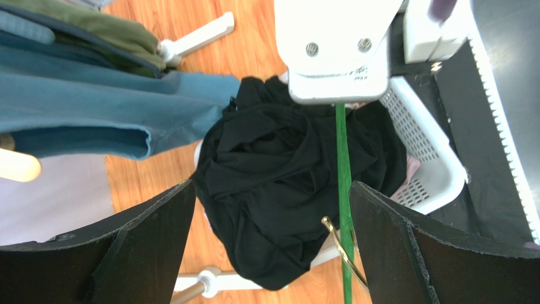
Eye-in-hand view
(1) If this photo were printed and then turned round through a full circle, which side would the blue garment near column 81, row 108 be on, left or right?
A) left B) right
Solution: A) left
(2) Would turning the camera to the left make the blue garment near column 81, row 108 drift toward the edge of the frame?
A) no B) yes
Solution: A) no
